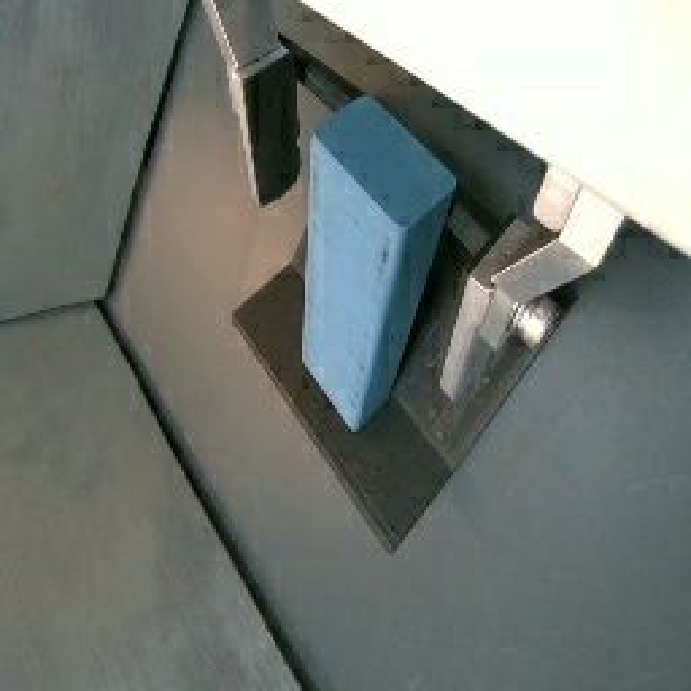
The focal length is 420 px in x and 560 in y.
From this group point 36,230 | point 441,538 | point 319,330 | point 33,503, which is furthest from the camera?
point 36,230

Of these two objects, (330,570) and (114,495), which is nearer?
(330,570)

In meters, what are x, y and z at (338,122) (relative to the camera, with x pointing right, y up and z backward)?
(0.000, 0.052, -0.130)

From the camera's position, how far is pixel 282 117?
0.493 feet

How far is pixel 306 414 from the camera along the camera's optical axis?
20.1cm

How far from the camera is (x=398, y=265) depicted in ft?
0.408

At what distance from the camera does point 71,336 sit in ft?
1.128

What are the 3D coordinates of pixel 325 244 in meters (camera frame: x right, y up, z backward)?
(-0.004, 0.026, -0.147)

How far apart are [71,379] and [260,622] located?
206 millimetres

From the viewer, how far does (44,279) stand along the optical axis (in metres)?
0.336

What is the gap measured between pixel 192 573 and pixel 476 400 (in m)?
0.206

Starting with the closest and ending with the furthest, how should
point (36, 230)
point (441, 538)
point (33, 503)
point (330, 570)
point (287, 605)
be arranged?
point (441, 538) → point (330, 570) → point (287, 605) → point (33, 503) → point (36, 230)

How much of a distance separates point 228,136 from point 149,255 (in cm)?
10.3

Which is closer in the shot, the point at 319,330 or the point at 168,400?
the point at 319,330

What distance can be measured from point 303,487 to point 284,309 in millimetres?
84

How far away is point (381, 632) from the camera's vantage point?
9.09 inches

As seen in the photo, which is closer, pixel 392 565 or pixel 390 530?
pixel 390 530

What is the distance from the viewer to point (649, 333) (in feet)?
0.509

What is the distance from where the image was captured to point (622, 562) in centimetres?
16.6

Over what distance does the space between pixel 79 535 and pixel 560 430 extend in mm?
302

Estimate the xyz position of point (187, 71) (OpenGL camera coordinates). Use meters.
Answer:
(-0.100, 0.137, -0.278)

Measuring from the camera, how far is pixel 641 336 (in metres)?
0.156

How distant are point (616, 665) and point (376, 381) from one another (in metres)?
0.130
